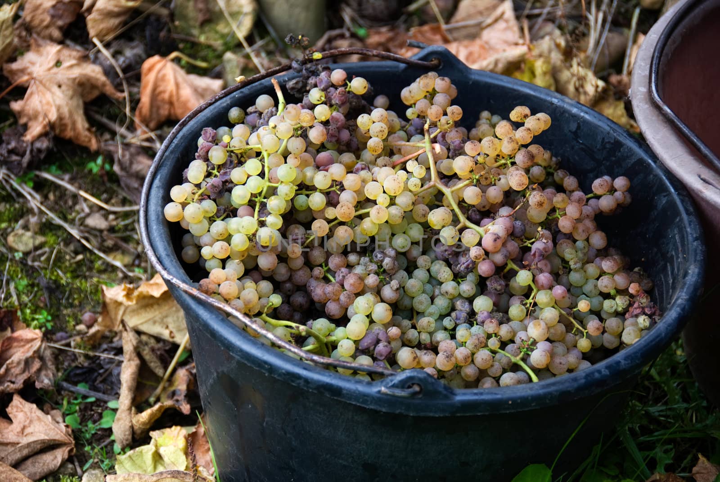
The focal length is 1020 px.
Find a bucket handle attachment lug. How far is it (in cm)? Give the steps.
Position in the image: (415, 385)
Opposite edges: (381, 382), (452, 389)
Apparent span = sqrt((452 - 381)**2 + (389 - 382)**2) = 71 px
Actual span ~ 3.3 cm
Distance = focal length * actual span / apparent span = 1020 * 3.3 / 71 = 47.4 cm
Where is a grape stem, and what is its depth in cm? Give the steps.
Position in the image: (443, 186)
Opposite edges: (425, 124), (481, 237)
Apparent span = sqrt((481 - 425)**2 + (237 - 124)**2) = 126 px
Actual span ~ 6.9 cm
Distance = focal length * actual span / apparent span = 1020 * 6.9 / 126 = 55.9 cm
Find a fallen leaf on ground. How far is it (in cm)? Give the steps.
Position in the image: (127, 389)
Opposite edges: (122, 447), (131, 330)
Apparent span = sqrt((131 - 122)**2 + (447 - 330)**2) = 117 px
Actual span ~ 7.9 cm
Distance = focal length * actual span / apparent span = 1020 * 7.9 / 117 = 68.9 cm
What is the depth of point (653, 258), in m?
0.59
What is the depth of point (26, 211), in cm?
79.5
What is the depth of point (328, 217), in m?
0.56
